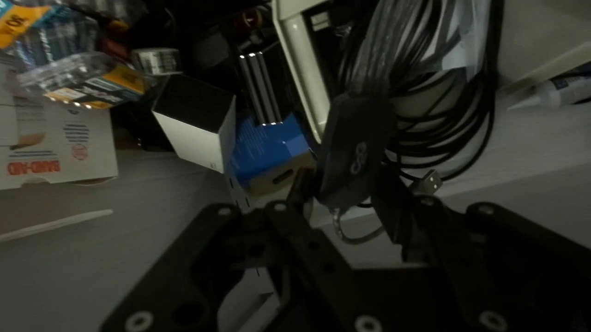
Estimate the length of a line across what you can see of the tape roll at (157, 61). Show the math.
Actual size ≈ 2.3 cm
Opposite edges: (156, 48), (157, 75)
Size in pixels = √((157 - 156)² + (75 - 48)²) = 27 px
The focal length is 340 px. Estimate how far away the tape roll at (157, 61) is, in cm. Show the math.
Distance = focal length × actual size / size in pixels = 340 × 2.3 / 27 = 29.0 cm
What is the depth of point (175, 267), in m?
0.088
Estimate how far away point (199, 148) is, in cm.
34.5
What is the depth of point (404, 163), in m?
0.386
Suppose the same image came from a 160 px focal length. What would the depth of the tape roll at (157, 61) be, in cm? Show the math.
Distance = focal length × actual size / size in pixels = 160 × 2.3 / 27 = 13.6 cm
